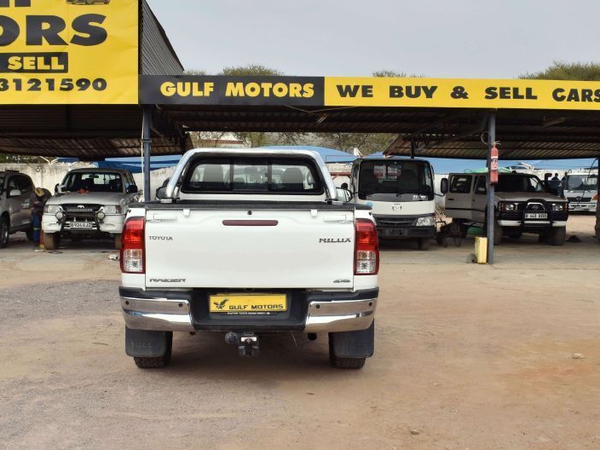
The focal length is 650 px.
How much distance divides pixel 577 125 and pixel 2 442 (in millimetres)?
15996

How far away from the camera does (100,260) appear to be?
12571 mm

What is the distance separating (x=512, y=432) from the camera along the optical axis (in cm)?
400

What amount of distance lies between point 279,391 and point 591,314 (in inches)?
189

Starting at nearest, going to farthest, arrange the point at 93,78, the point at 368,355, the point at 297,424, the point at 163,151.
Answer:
1. the point at 297,424
2. the point at 368,355
3. the point at 93,78
4. the point at 163,151

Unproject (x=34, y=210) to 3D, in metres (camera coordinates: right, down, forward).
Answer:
(-6.37, -0.36, 15.46)

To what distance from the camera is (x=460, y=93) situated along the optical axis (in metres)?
12.2

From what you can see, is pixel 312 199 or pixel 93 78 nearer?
pixel 312 199

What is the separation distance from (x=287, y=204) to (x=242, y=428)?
168cm

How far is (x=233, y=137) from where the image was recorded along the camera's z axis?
5119 cm

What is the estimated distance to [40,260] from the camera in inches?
493

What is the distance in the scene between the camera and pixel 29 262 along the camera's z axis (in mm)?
12149

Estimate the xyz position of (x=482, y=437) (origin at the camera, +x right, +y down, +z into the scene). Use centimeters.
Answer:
(110, 128, 391)

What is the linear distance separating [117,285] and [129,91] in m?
4.23

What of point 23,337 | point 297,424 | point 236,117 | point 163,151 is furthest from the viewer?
point 163,151

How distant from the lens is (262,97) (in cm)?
1205

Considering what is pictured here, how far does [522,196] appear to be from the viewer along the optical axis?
52.5 ft

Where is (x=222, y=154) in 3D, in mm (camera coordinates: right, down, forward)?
(-755, -688, 6348)

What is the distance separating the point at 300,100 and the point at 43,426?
9074 millimetres

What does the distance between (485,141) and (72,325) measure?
947 centimetres

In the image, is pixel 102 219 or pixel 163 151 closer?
pixel 102 219

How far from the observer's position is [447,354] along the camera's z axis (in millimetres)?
5874

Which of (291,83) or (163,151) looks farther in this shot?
(163,151)
